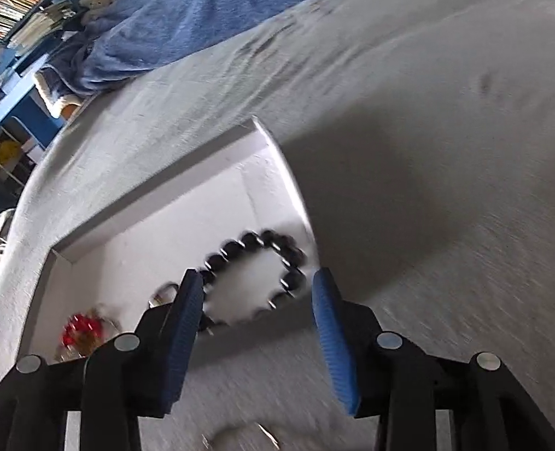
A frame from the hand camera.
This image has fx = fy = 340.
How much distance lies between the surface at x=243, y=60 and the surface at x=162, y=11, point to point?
~51.5 cm
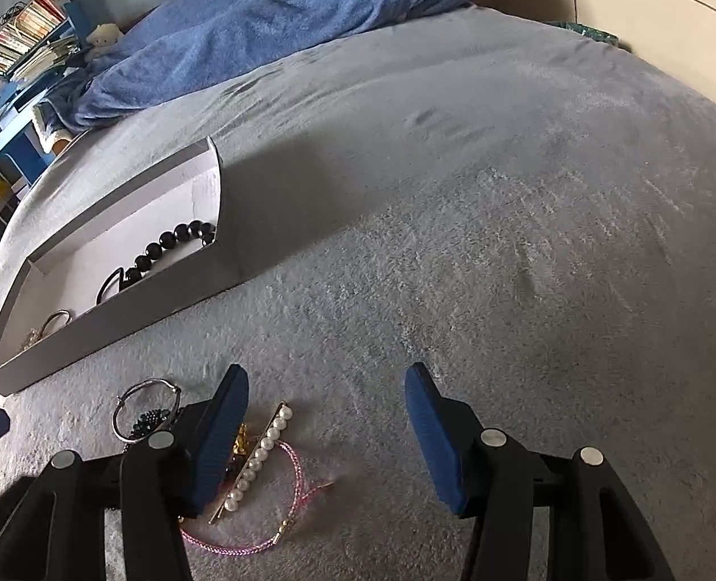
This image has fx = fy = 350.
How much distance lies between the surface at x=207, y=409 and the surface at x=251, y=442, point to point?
~6.9 cm
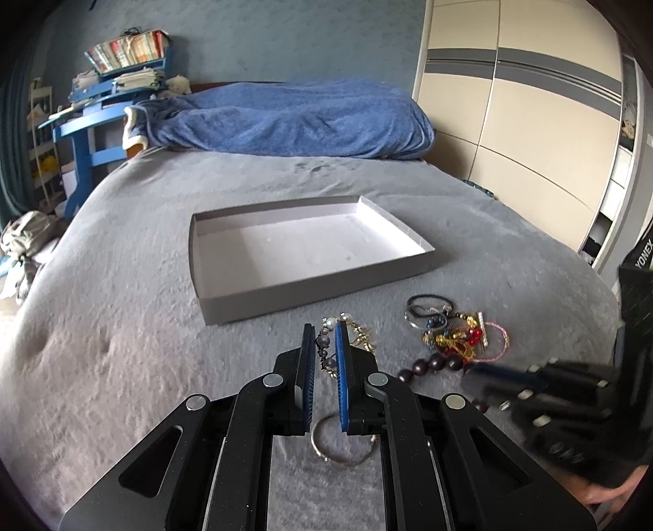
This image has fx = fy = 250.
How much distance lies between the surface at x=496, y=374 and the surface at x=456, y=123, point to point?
~187.9 cm
